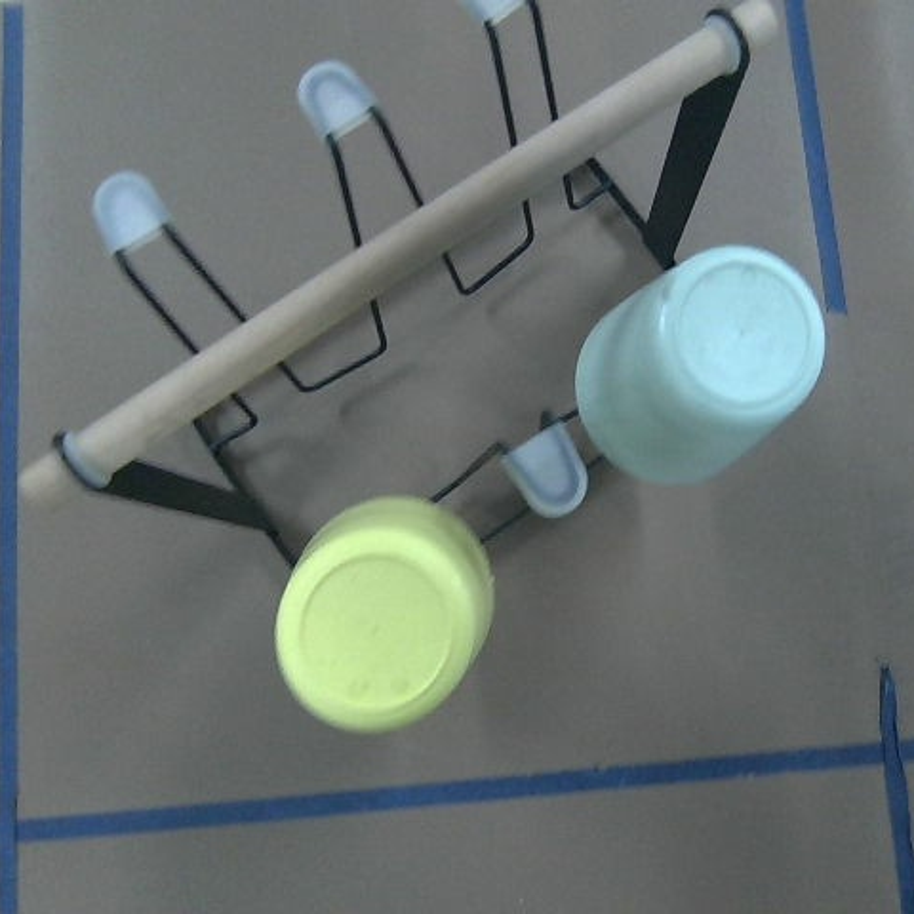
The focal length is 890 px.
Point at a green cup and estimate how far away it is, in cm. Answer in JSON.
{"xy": [705, 362], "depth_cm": 28.2}
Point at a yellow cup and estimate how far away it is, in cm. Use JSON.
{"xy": [385, 614], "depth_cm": 25.8}
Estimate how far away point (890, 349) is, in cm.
44.1
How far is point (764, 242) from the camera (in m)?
0.45
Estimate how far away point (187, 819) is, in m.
0.40
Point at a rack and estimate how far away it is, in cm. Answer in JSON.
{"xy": [410, 248], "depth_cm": 25.9}
